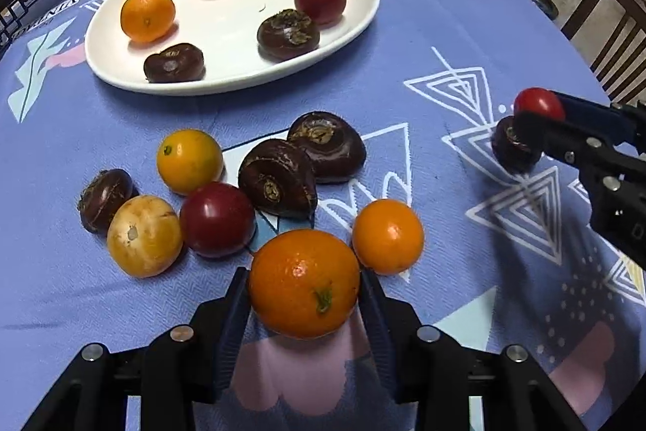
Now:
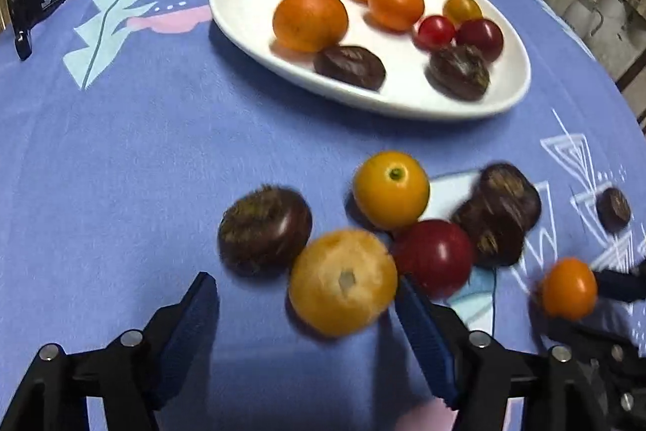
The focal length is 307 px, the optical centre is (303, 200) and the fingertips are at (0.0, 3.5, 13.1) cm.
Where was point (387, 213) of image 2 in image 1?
[176, 181]
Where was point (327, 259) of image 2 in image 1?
[121, 219]
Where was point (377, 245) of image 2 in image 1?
[158, 207]
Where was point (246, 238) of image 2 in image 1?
[85, 209]
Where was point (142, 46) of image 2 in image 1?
[55, 80]
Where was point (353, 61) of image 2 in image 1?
[171, 59]
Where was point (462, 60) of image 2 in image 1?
[276, 26]
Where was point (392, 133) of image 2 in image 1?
[218, 111]
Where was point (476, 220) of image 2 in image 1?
[253, 173]
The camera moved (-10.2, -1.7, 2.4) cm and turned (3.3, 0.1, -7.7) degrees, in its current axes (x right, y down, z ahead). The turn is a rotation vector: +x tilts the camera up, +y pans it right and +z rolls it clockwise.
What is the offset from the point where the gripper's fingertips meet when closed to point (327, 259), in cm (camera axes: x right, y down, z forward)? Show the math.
Same point in image 1: (121, 219)
Lens distortion: too large to triangulate
Depth ≈ 11.0 cm
Right of the camera = (x - centre x) · depth / focal length = (327 - 303) · 11.0 / 307 = 0.9 cm
Down from the camera = (y - centre y) · depth / focal length = (259 - 200) · 11.0 / 307 = 2.1 cm
Offset = (right, down, depth) - fingertips = (0.9, 2.1, 11.0) - (0.0, 3.5, 13.1) = (0.9, -1.4, -2.1) cm
Would the fingertips close on that exact spot? no
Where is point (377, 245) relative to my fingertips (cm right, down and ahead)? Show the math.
Same point in image 1: (158, 207)
Lens distortion: too large to triangulate
Depth ≈ 11.6 cm
Right of the camera = (x - centre x) · depth / focal length = (377 - 303) · 11.6 / 307 = 2.8 cm
Down from the camera = (y - centre y) · depth / focal length = (245 - 200) · 11.6 / 307 = 1.7 cm
Offset = (right, down, depth) - fingertips = (2.8, 1.7, 11.6) - (0.0, 3.5, 13.1) = (2.8, -1.8, -1.5) cm
Would the fingertips close on that exact spot? no
